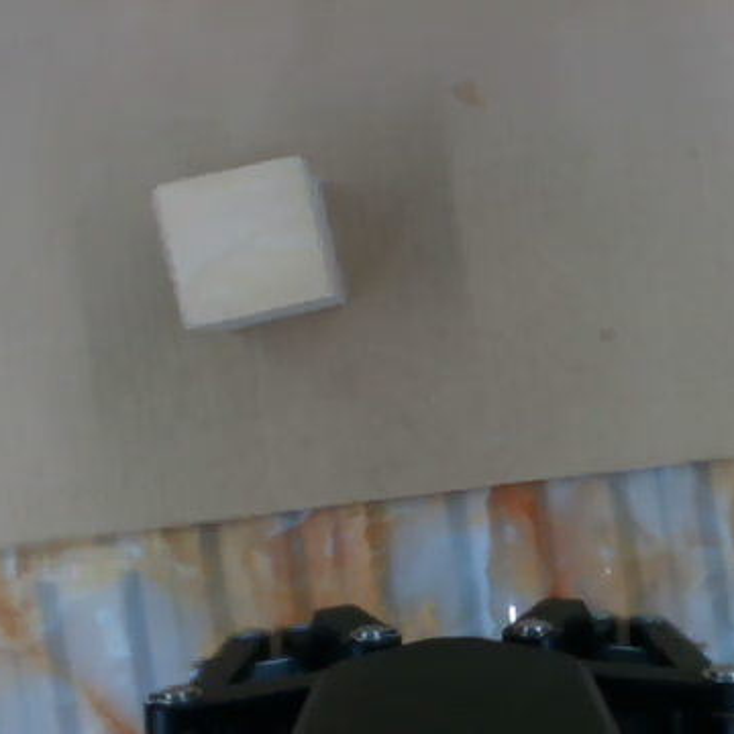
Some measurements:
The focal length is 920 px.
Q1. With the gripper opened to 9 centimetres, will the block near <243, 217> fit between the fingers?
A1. yes

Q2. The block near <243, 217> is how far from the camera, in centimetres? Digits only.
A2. 37.6

